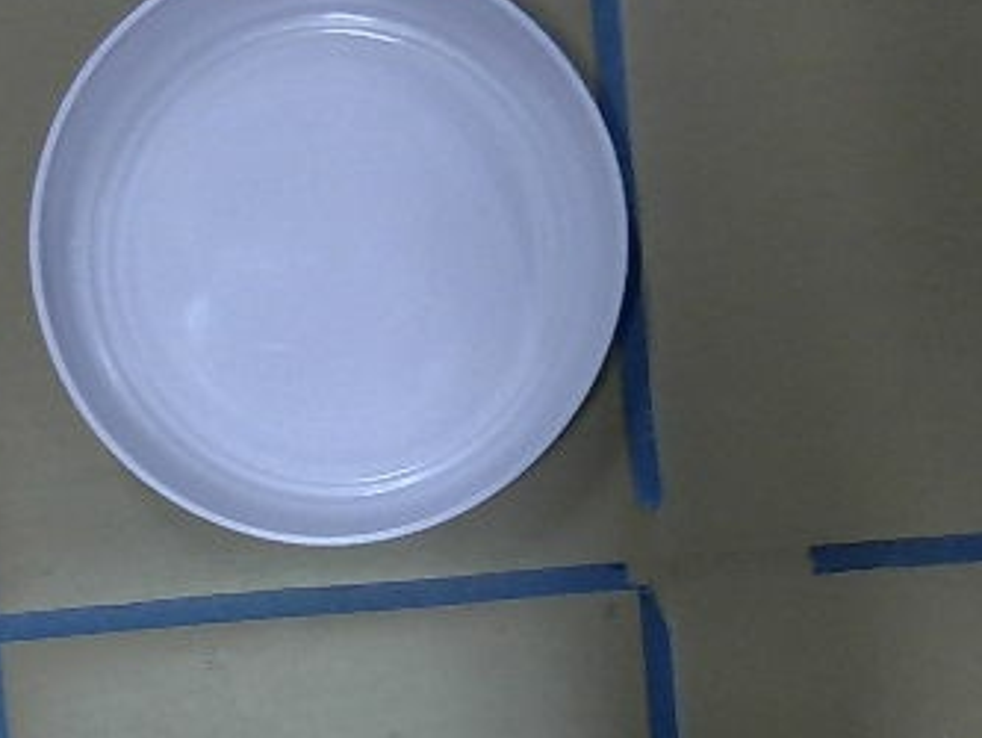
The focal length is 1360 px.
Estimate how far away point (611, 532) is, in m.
0.483
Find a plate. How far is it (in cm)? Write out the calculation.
Pixel: (331, 228)
Edge pixels: (30, 243), (626, 243)
Span in the image = 626 - 30 = 596 px
True span ~ 20.2 cm
Distance from the camera = focal length * true span / span in the image = 1360 * 20.2 / 596 = 46.1 cm
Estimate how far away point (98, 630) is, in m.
0.490
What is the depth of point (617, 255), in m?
0.461
